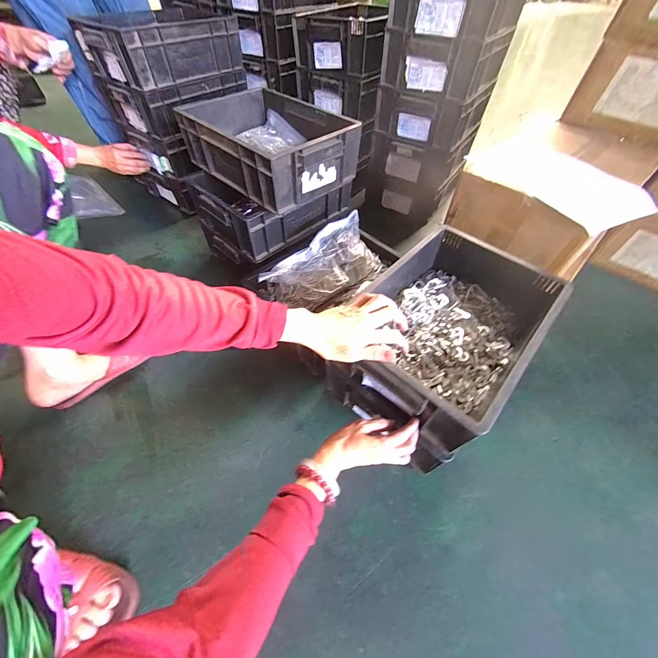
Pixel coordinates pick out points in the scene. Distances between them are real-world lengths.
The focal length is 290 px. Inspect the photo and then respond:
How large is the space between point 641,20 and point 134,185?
153.5 centimetres

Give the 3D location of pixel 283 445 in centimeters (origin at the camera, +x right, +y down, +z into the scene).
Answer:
(-8.4, 21.6, 54.4)

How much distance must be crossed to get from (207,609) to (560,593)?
48.5cm

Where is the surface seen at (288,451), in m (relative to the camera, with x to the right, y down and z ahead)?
(-0.073, 0.224, 0.536)

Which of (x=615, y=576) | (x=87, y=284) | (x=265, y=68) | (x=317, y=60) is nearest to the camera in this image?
(x=87, y=284)

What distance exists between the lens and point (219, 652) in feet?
0.77

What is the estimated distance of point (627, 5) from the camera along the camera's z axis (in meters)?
0.64

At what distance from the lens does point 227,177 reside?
25.84 inches

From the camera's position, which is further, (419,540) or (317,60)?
(317,60)

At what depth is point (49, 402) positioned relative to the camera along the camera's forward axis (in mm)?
547

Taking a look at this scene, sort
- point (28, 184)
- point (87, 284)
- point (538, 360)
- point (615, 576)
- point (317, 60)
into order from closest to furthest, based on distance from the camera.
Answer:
point (87, 284), point (28, 184), point (615, 576), point (538, 360), point (317, 60)

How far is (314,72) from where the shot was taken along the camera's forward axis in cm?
92.5

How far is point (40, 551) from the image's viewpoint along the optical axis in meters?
0.22

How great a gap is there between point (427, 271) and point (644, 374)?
1.812ft

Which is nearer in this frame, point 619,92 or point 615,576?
point 615,576

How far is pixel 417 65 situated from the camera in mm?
757

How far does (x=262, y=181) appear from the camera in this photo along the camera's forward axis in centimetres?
56.0

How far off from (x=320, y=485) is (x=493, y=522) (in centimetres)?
32.1

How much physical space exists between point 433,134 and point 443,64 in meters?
0.15

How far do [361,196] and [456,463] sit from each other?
95.4 cm

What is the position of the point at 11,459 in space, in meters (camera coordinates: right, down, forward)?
(-0.571, 0.234, 0.527)

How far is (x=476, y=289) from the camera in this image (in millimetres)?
587

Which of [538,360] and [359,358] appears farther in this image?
[538,360]
